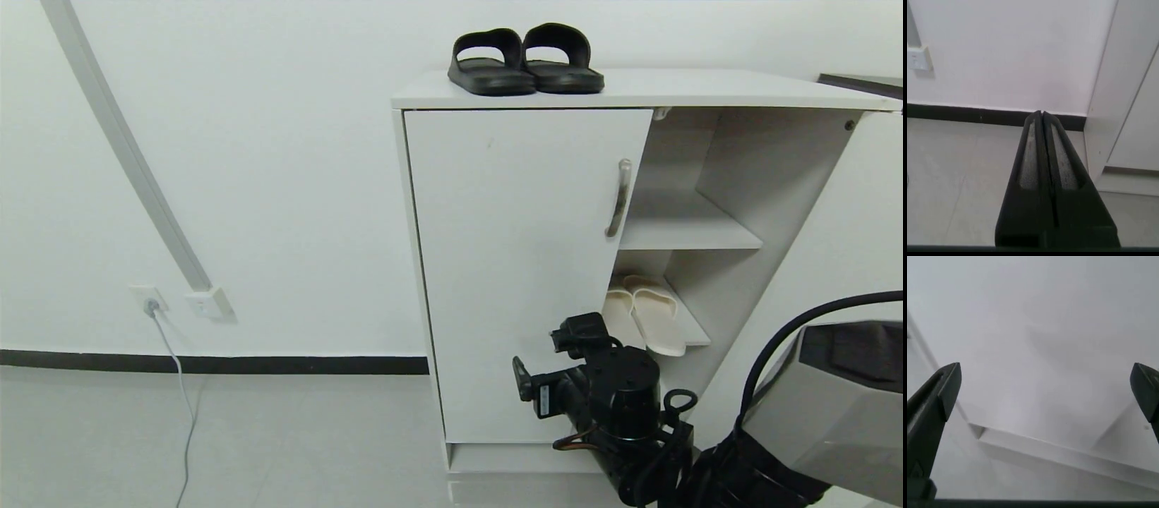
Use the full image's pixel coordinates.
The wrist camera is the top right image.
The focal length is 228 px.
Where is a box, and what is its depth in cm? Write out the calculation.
Location: (917, 57)
Endpoints: (914, 47), (920, 70)
Apparent size = sqrt((920 - 914)^2 + (70 - 47)^2) = 24 px
Real size ≈ 6.4 cm
Depth = focal length * real size / apparent size = 228 * 6.4 / 24 = 60.8 cm
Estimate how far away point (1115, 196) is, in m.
0.649
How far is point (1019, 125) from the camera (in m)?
0.798
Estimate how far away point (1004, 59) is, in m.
0.649
